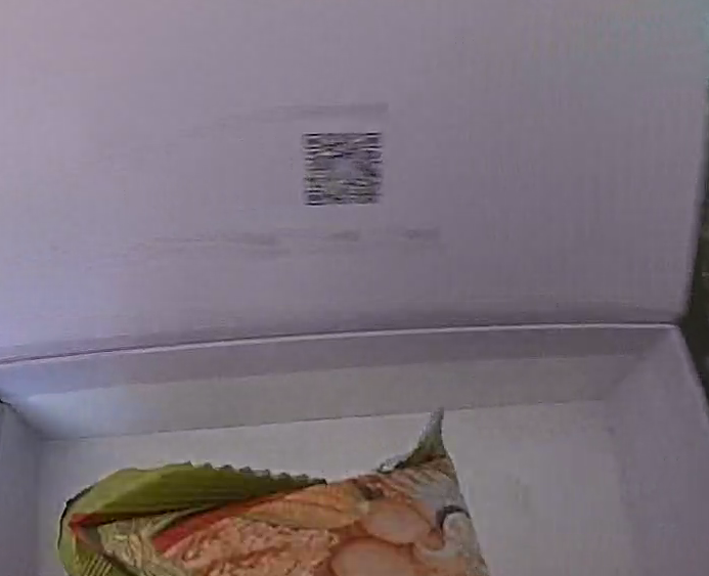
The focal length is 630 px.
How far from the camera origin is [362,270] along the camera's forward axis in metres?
0.20

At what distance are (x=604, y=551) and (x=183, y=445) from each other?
164 millimetres

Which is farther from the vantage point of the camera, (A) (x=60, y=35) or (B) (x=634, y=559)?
(B) (x=634, y=559)

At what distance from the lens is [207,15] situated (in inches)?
6.05

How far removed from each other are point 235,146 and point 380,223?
0.162 feet

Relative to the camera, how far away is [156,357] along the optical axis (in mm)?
194

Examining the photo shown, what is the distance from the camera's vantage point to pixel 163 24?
15.2 centimetres

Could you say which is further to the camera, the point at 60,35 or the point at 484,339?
the point at 484,339

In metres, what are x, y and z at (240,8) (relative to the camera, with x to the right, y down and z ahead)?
(-0.029, -0.076, 0.155)

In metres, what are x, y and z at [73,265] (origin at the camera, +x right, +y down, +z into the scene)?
(-0.082, -0.010, 0.173)

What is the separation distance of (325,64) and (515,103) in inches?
2.29

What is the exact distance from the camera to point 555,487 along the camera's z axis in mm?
227

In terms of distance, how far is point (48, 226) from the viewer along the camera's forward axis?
0.543 ft

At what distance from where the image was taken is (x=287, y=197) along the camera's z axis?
18.2 cm

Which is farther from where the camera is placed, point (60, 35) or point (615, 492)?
point (615, 492)

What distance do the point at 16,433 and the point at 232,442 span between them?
3.10 inches

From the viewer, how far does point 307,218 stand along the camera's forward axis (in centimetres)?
18.6

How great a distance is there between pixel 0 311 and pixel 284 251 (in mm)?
89

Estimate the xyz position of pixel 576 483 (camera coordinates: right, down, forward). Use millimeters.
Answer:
(88, 73, 229)

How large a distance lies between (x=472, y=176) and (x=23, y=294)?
0.459 ft

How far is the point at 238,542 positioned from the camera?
0.08 metres
